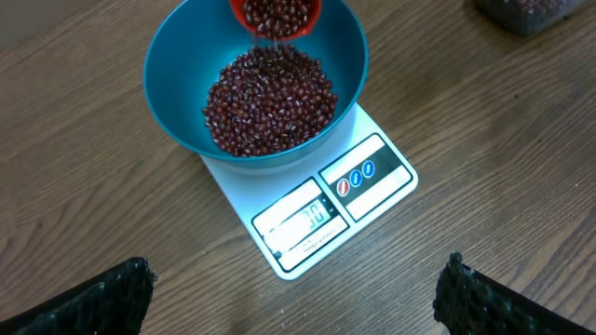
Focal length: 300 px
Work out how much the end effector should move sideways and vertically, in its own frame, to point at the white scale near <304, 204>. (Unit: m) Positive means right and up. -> (0.006, -0.073)
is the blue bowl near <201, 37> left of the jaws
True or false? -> True.
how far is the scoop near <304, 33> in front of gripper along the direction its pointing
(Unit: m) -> 0.156
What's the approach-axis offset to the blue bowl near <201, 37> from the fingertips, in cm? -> 22.1
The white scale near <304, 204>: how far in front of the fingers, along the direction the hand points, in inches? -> 6.0
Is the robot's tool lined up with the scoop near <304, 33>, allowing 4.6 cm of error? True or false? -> False.
